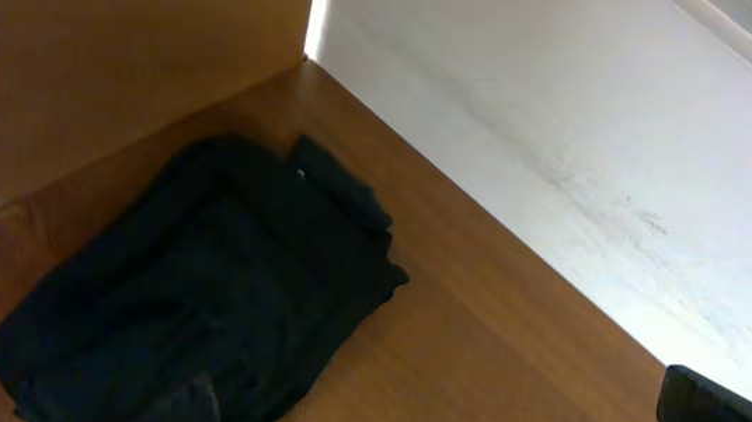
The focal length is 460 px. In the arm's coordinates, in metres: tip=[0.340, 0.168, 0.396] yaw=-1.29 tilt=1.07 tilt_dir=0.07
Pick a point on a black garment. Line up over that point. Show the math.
Black garment: pixel (236, 274)
Where the gripper would land: below the image
Error right in the image: about -0.077 m
Error up in the image: about 0.173 m
Image right, in the arm's axes = (cos(yaw), sin(yaw)) = (cos(-1.29), sin(-1.29)) = (0.277, -0.961)
Image up, in the arm's axes = (-sin(yaw), cos(yaw)) = (0.961, 0.277)
Move = error right * image right + error up * image up = -0.077 * (0.277, -0.961) + 0.173 * (0.961, 0.277) = (0.145, 0.122) m
Goal = tip + move = (0.340, 0.168) + (0.145, 0.122) = (0.485, 0.290) m
Distance to move = sqrt(0.145^2 + 0.122^2) = 0.189 m
Lined up before moving (within 0.02 m)? 0.189 >= 0.02, so no
